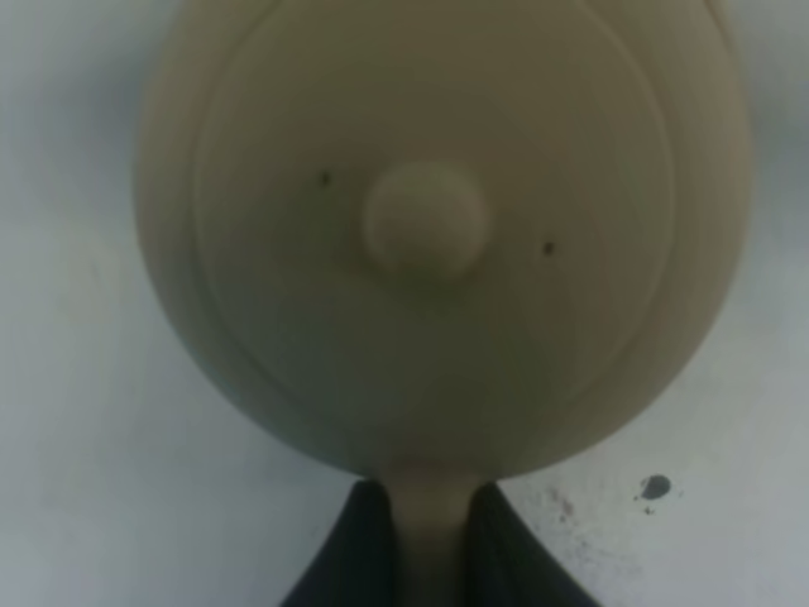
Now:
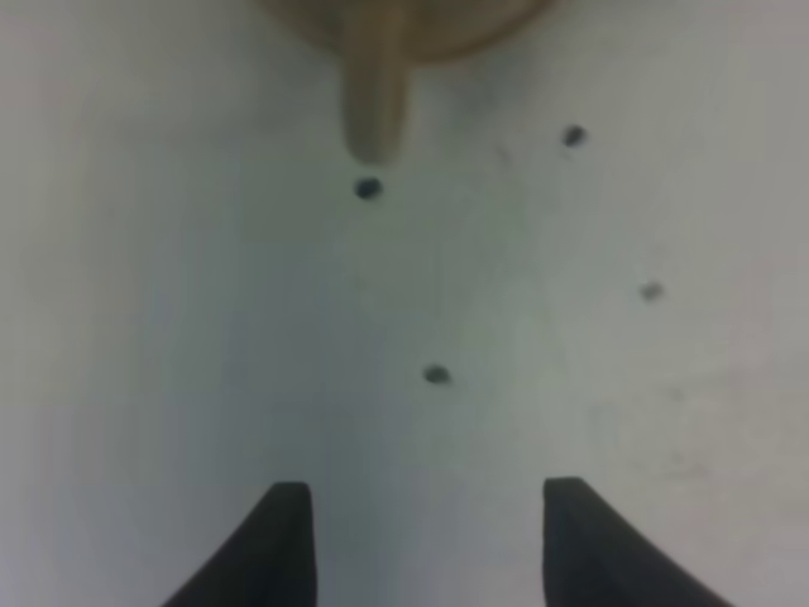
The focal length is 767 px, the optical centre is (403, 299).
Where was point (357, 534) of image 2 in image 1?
out of view
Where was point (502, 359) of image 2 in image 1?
out of view
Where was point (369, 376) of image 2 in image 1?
out of view
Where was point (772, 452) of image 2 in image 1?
out of view
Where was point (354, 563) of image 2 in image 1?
out of view
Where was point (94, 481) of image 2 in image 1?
out of view
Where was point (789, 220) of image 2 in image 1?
out of view
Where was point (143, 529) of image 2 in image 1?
out of view
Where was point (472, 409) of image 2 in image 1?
out of view
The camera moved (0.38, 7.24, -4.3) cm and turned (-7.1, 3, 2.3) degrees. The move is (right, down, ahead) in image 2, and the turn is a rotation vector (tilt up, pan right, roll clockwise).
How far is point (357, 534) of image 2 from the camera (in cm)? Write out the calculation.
In image 1: out of view, so can't triangulate
Estimated depth ≈ 29.2 cm
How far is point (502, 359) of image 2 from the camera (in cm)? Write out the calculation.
In image 1: out of view, so can't triangulate
Estimated depth ≈ 26.1 cm
